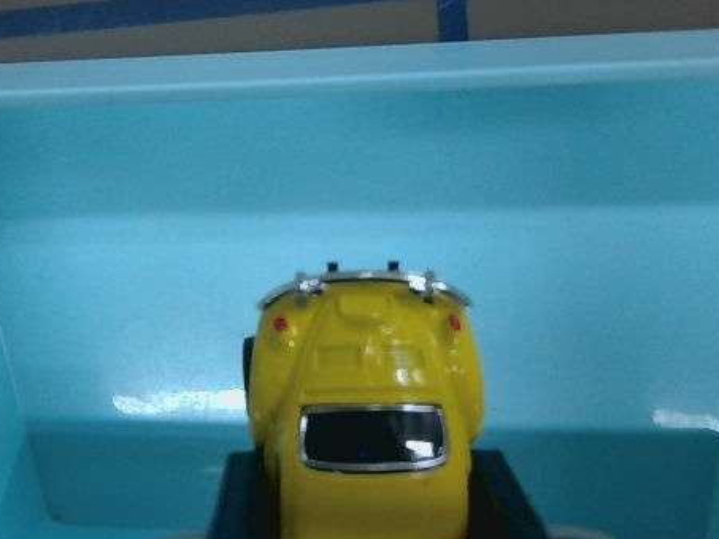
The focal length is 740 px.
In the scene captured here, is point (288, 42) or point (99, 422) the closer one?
point (288, 42)

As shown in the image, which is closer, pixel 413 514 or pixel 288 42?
pixel 413 514

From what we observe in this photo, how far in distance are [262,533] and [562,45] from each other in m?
0.159

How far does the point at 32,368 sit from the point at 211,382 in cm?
8.0

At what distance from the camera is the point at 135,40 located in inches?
10.14

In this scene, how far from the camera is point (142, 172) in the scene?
0.276 meters

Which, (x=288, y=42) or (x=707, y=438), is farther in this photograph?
(x=707, y=438)

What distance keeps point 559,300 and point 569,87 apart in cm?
8.1

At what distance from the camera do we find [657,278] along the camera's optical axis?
28.2 centimetres

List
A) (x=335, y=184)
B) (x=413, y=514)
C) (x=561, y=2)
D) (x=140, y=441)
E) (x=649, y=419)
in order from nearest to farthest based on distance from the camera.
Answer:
(x=413, y=514), (x=561, y=2), (x=335, y=184), (x=649, y=419), (x=140, y=441)

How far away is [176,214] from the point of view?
283 mm

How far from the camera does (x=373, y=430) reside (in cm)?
13.3

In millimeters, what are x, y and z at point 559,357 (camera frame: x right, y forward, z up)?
(78, 299, -34)

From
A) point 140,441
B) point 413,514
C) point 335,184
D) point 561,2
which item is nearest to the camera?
point 413,514

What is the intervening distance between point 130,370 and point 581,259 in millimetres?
190

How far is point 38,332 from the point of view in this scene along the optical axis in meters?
0.309

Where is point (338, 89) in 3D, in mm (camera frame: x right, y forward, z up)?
(-5, 161, 40)

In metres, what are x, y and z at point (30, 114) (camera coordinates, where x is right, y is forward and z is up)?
(-0.124, 0.268, 0.058)

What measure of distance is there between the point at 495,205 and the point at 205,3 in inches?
4.99

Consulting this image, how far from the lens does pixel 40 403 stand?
1.066 feet

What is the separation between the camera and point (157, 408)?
0.322 metres

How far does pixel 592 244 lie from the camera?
10.95 inches

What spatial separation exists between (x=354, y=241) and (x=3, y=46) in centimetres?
15.0
